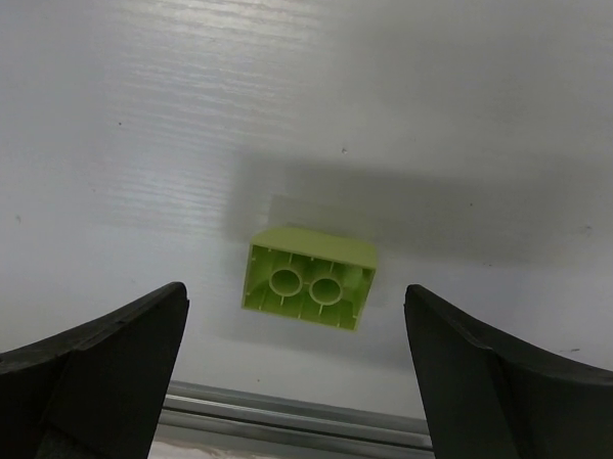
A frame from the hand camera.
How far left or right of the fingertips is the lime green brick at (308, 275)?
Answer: Right by 0.2 inches
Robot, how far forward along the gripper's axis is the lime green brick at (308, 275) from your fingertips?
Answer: 0.3 inches
